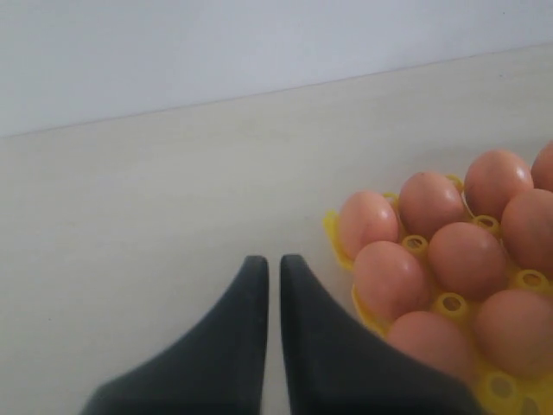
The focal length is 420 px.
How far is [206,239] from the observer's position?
31.5 centimetres

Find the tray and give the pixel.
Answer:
[333, 229]

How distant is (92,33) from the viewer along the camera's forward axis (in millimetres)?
454

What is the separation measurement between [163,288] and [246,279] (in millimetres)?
201

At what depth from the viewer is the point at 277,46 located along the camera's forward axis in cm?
47.6

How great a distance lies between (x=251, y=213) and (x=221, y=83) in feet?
0.74

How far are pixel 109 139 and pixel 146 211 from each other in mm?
152

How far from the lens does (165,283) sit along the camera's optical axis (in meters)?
0.29

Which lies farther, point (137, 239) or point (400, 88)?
point (400, 88)

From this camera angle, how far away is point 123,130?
47.8cm

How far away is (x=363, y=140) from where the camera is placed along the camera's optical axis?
38.6 centimetres

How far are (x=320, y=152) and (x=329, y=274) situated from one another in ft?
0.46

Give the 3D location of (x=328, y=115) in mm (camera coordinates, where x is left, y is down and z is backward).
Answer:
(-55, -74, -433)

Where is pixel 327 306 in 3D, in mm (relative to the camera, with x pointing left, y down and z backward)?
(-11, 24, -86)

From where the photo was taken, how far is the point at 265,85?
50.5cm

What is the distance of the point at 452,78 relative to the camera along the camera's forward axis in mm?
450

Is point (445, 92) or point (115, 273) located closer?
point (115, 273)

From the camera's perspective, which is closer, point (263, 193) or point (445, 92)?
point (263, 193)
